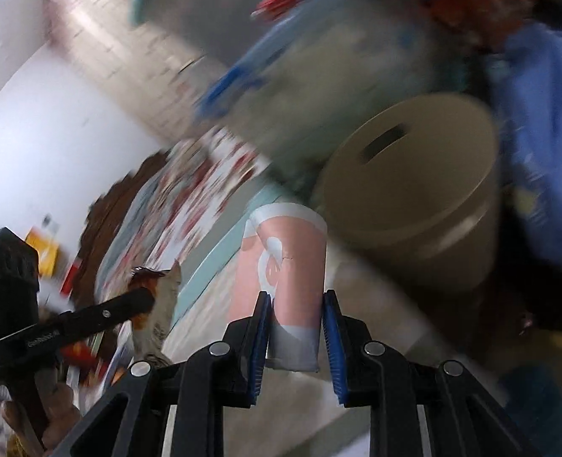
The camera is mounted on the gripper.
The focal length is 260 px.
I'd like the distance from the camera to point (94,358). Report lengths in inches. 60.8 inches
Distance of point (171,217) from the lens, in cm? 150.7 centimetres
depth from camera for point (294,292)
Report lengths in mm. 111 millimetres
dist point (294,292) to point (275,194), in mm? 294 millimetres
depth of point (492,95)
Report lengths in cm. 39.8 centimetres
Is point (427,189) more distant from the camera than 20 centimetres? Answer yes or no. yes
